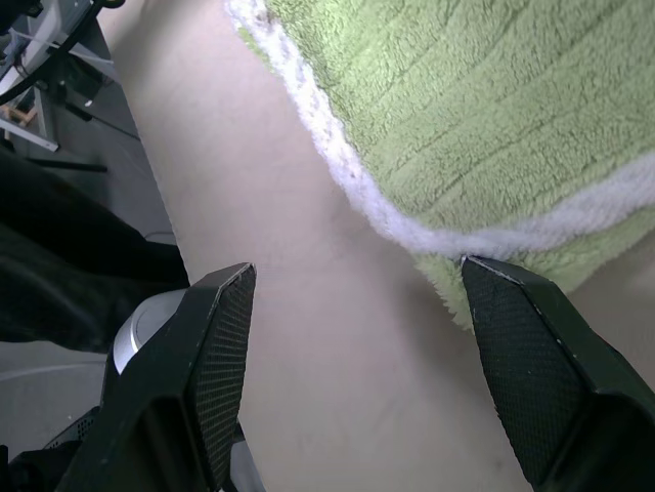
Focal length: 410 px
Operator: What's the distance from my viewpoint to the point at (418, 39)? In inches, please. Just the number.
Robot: 3.8
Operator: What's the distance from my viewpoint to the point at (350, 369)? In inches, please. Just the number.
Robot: 5.0
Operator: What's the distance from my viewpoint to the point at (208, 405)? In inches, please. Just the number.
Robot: 2.5
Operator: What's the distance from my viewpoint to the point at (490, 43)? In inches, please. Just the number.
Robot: 3.4
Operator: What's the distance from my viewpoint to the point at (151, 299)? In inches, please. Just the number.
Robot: 15.1
